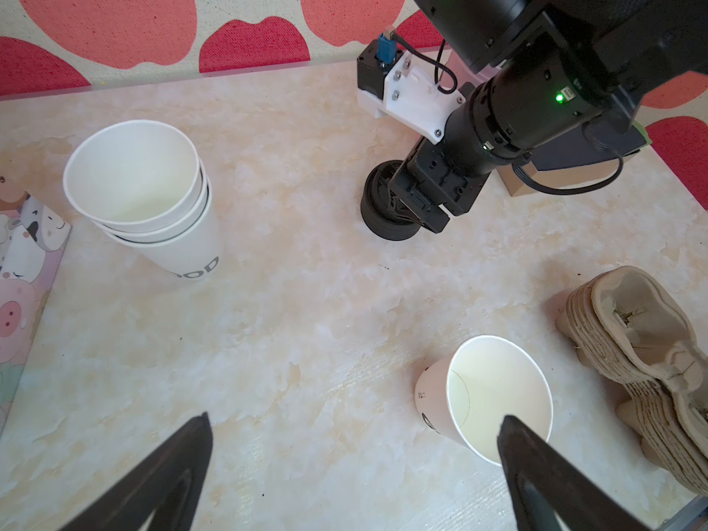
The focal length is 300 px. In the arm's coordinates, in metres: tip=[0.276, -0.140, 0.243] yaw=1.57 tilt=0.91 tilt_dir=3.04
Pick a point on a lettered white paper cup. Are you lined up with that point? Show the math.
Lettered white paper cup: at (187, 253)
Where the gripper would land if lowered vertically: (319, 417)
Gap right in the picture ≈ -0.127 m
Gap up in the picture ≈ 0.127 m
Picture right, in the arm's axes = (cos(yaw), sin(yaw)) = (cos(1.57), sin(1.57)) = (0.001, 1.000)
Picture up, in the arm's axes = (-sin(yaw), cos(yaw)) = (-1.000, 0.001)
Move = gap right × picture right + gap up × picture up = -0.127 × (0.001, 1.000) + 0.127 × (-1.000, 0.001) = (-0.127, -0.127) m
Goal = tip + move = (0.276, -0.140) + (-0.127, -0.127) = (0.149, -0.267) m
Length of the move = √((-0.127)² + (-0.127)²) = 0.180 m
Lined up (within 0.02 m)? 0.180 ≥ 0.02, so no
